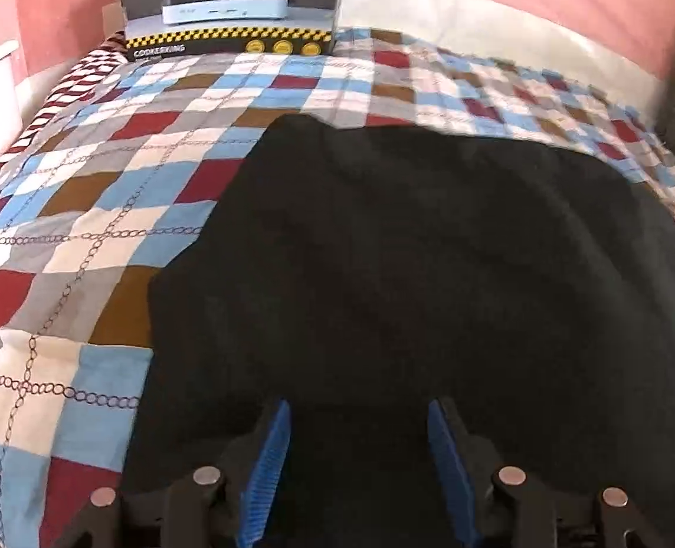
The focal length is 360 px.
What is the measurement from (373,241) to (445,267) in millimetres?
39

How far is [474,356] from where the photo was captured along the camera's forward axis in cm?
14.9

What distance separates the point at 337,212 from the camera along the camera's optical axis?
0.201 m

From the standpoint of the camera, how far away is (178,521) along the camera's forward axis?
0.178 feet

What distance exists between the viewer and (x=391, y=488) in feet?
0.393

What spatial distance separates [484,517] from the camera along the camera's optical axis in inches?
2.34

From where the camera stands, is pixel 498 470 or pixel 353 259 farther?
pixel 353 259

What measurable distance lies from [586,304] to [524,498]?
135 mm

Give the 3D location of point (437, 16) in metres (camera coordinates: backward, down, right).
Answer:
(-0.668, -0.610, 0.218)

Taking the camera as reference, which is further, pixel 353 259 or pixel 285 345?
pixel 353 259

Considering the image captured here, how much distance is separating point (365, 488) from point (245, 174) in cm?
19.2

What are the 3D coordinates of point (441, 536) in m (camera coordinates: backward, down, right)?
(-0.107, 0.099, 0.039)

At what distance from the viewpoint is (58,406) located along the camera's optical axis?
15.6cm

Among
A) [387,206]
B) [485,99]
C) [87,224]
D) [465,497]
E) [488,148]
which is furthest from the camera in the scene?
[485,99]

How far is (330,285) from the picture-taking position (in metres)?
0.173

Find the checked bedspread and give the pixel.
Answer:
(37, 236)

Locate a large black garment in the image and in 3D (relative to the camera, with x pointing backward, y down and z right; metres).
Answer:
(420,271), at (-0.177, -0.001, 0.041)

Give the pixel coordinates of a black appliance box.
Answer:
(232, 0)

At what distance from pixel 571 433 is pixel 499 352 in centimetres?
5.1

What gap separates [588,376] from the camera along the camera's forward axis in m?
0.134
